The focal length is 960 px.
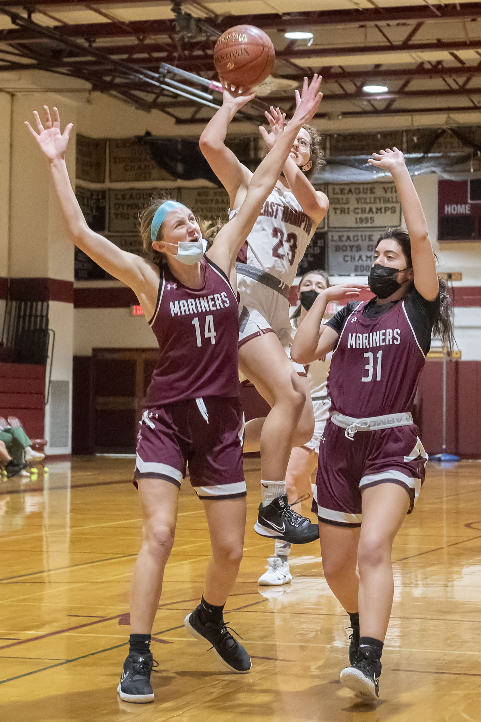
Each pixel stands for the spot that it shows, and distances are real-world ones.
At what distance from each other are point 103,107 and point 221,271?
15.8 meters

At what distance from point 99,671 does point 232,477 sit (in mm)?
933

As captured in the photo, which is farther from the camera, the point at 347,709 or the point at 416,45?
the point at 416,45

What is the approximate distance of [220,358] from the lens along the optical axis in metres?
3.54

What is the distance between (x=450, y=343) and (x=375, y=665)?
142cm

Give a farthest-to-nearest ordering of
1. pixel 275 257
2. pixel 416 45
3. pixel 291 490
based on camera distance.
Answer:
pixel 416 45 > pixel 291 490 > pixel 275 257

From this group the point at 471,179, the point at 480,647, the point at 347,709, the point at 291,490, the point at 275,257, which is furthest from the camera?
the point at 471,179

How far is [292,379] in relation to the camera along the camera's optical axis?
14.5 feet

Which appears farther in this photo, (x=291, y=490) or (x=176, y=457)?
(x=291, y=490)

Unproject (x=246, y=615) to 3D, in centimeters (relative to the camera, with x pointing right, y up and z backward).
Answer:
(3, -125, -472)

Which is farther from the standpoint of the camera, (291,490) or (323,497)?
(291,490)

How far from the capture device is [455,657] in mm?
3816

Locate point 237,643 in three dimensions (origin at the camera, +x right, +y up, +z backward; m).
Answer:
(-0.01, -1.08, -3.68)

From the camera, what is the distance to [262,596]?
524 cm

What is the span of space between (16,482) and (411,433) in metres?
9.82

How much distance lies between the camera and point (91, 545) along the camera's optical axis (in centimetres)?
713

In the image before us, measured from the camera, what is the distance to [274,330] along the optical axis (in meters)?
4.79

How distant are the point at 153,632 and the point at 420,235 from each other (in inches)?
86.3

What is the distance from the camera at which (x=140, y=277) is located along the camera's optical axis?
11.7ft

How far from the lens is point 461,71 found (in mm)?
15174

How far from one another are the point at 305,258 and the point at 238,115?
282 centimetres

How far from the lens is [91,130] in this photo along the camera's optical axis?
1851 centimetres

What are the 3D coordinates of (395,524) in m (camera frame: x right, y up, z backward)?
(0.53, -0.56, -3.30)
